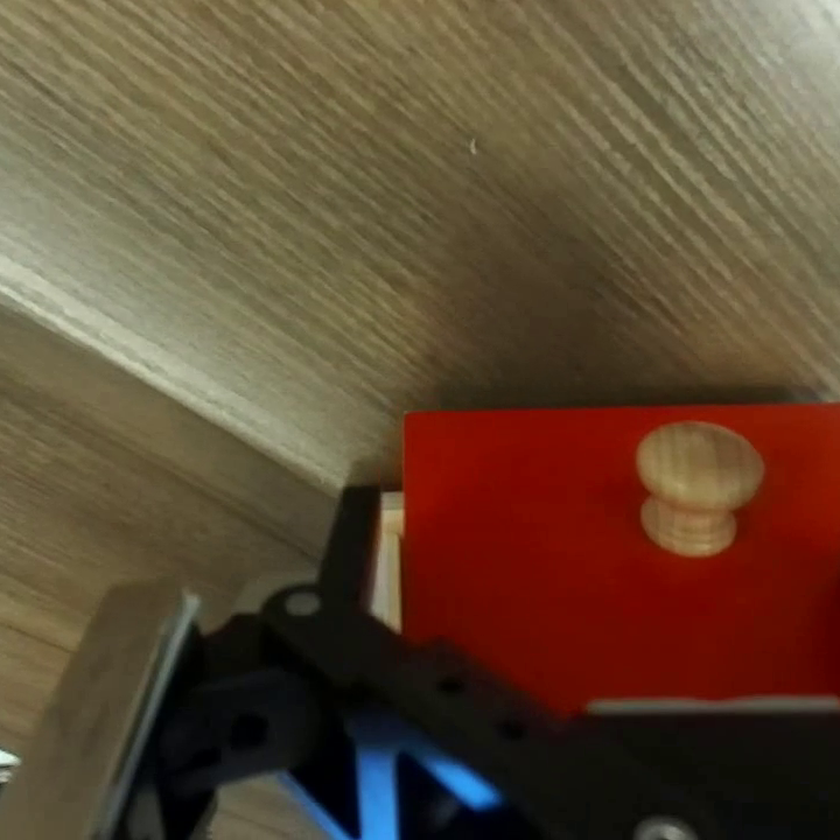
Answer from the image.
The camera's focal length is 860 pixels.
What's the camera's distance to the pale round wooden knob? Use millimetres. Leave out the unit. 165
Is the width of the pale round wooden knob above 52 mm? no
